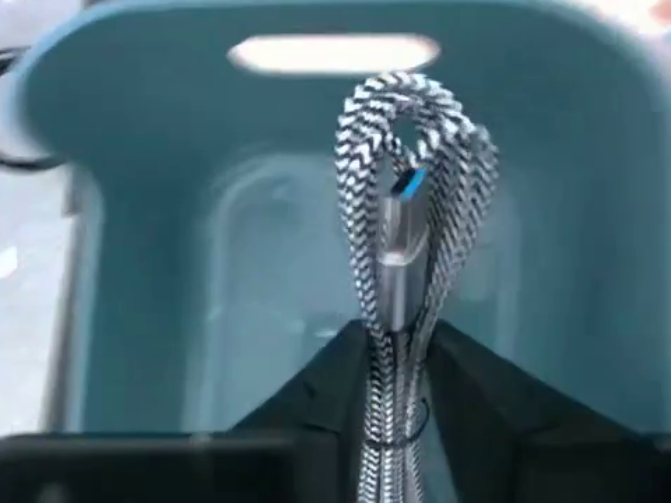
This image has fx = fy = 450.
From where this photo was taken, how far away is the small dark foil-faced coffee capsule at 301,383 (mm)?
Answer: No small dark foil-faced coffee capsule in this image.
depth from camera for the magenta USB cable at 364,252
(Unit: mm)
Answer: Not in this picture.
